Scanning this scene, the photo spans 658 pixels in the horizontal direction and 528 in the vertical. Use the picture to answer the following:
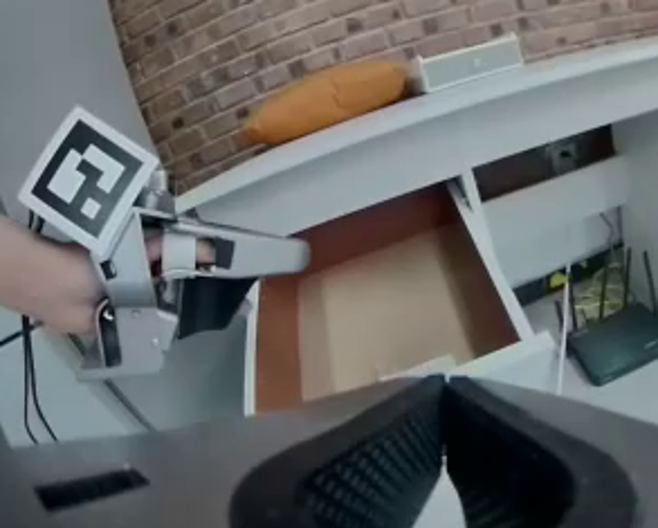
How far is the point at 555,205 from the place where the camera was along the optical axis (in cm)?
73.1

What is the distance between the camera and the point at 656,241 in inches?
23.56

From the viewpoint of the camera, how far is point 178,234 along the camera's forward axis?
22.8cm

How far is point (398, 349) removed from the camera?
432 millimetres

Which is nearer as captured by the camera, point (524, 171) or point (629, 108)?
point (629, 108)

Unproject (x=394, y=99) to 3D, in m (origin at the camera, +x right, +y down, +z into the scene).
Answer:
(0.127, -0.359, 0.684)

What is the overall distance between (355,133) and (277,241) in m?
0.124

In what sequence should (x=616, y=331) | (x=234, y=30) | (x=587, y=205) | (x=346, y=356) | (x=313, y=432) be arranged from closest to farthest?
(x=313, y=432), (x=346, y=356), (x=616, y=331), (x=587, y=205), (x=234, y=30)

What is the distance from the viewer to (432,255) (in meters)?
0.490

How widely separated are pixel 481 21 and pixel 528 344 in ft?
2.831

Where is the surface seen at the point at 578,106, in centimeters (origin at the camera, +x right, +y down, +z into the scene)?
(27.9, -18.2, 29.0)

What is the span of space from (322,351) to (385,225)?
0.205 metres

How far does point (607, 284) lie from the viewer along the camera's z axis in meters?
0.798

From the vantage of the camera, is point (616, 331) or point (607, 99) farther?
point (616, 331)

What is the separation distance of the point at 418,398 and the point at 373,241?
1.467ft

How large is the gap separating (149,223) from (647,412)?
3.045 ft

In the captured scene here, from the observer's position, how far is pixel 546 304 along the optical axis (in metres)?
0.915

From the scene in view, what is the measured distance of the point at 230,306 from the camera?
0.935 ft

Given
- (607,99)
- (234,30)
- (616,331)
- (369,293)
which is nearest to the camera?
(607,99)

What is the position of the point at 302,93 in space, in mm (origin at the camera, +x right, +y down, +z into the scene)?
(-74, -356, 687)

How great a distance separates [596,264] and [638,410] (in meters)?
0.520

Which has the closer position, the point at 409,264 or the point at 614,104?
the point at 614,104

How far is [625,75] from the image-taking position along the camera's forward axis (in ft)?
0.840
